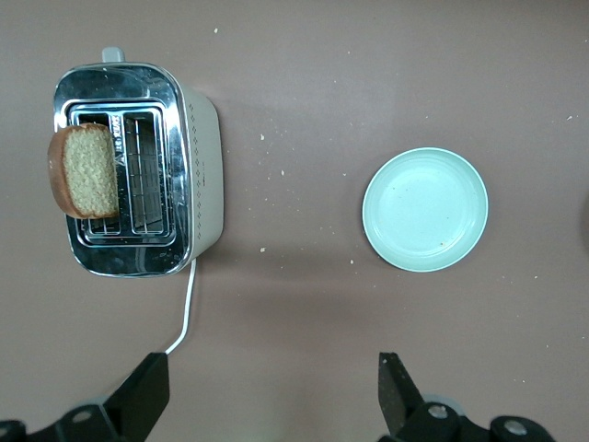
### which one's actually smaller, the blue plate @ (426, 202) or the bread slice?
the bread slice

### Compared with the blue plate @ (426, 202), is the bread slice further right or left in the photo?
left

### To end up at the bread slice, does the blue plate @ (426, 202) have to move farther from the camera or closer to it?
closer

